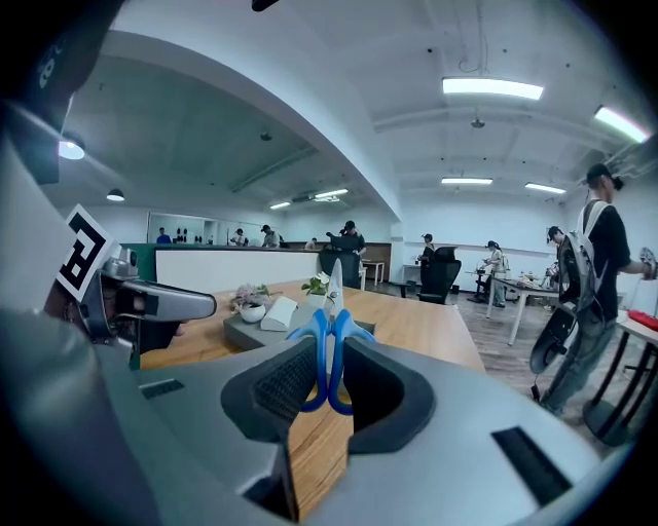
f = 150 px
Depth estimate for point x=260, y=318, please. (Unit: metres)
0.354
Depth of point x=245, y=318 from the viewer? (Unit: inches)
13.2
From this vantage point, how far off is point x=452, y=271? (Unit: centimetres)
132.6
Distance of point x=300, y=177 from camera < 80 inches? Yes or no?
no
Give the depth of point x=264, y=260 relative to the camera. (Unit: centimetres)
87.9
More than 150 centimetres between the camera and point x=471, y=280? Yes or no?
yes
